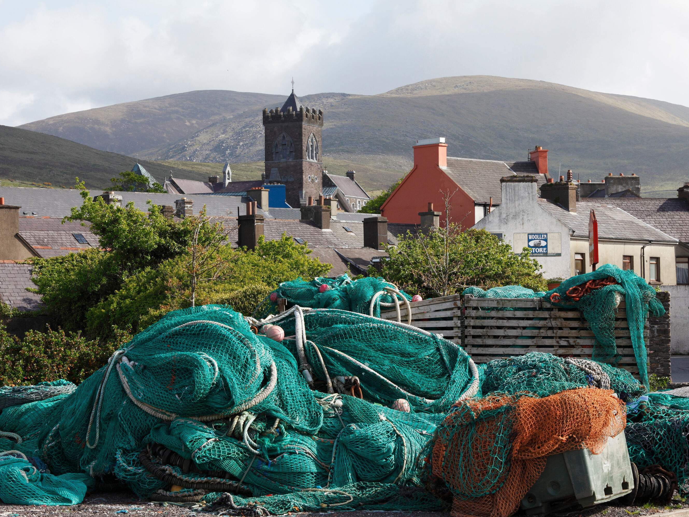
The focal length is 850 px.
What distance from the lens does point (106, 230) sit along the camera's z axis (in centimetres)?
2739

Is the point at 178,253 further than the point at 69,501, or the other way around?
the point at 178,253

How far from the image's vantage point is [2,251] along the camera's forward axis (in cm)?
3554

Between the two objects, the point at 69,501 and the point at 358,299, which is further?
the point at 358,299

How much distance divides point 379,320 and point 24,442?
4277 mm

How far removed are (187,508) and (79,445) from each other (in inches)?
79.8

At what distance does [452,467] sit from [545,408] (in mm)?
957

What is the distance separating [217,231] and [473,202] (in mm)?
22288

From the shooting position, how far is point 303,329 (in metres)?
10.00

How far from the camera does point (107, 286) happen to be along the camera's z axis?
89.4ft

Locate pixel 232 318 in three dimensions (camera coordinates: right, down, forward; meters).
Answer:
(-1.20, 0.64, 9.16)

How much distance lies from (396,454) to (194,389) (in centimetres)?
199

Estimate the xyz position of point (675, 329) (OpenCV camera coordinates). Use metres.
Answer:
(13.33, 2.84, 34.07)

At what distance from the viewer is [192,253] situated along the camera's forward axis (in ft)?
77.6

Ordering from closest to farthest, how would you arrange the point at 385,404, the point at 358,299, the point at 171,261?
the point at 385,404 → the point at 358,299 → the point at 171,261

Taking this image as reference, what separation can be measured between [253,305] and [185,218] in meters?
10.3

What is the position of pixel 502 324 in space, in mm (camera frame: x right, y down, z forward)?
(2332, 970, 12481)

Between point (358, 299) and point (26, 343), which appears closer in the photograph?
point (358, 299)

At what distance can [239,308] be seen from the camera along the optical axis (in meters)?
18.9

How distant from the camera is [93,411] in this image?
8.78 metres

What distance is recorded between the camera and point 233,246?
3788 centimetres

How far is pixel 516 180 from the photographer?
3719cm

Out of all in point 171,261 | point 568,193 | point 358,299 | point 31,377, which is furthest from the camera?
point 568,193
